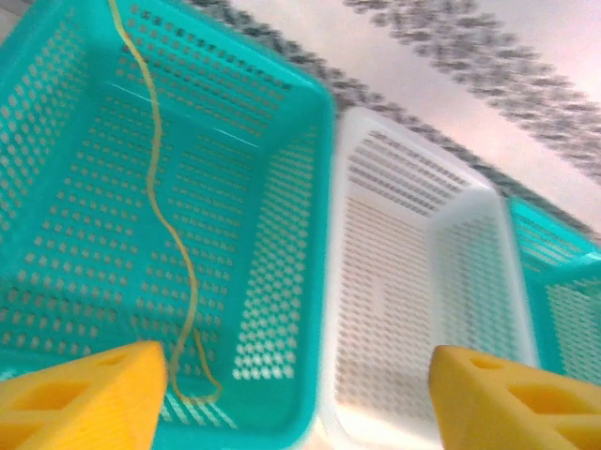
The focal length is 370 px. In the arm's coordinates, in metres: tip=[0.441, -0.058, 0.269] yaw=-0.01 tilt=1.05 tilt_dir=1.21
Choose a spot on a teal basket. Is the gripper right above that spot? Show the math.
Teal basket: at (95, 281)
Spot straight below the gripper: (129, 402)
Error right in the picture ≈ -0.045 m
Error up in the picture ≈ 0.091 m
Picture right, in the arm's axes = (cos(yaw), sin(yaw)) = (cos(-0.01), sin(-0.01)) = (1.000, -0.010)
Picture up, in the arm's axes = (-sin(yaw), cos(yaw)) = (0.010, 1.000)
Move = error right × picture right + error up × picture up = -0.045 × (1.000, -0.010) + 0.091 × (0.010, 1.000) = (-0.044, 0.091) m
New position = tip + move = (0.441, -0.058) + (-0.044, 0.091) = (0.397, 0.033) m
Length of the move = √((-0.044)² + 0.091²) = 0.101 m
Lined up (within 0.02 m)? 0.101 ≥ 0.02, so no
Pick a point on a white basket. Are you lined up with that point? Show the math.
White basket: at (424, 277)
Spot straight below the gripper: (129, 402)
Error right in the picture ≈ 0.345 m
Error up in the picture ≈ 0.167 m
Picture right, in the arm's axes = (cos(yaw), sin(yaw)) = (cos(-0.01), sin(-0.01)) = (1.000, -0.010)
Picture up, in the arm's axes = (-sin(yaw), cos(yaw)) = (0.010, 1.000)
Move = error right × picture right + error up × picture up = 0.345 × (1.000, -0.010) + 0.167 × (0.010, 1.000) = (0.347, 0.164) m
New position = tip + move = (0.441, -0.058) + (0.347, 0.164) = (0.788, 0.106) m
Length of the move = √(0.347² + 0.164²) = 0.384 m
Lined up (within 0.02 m)? 0.384 ≥ 0.02, so no
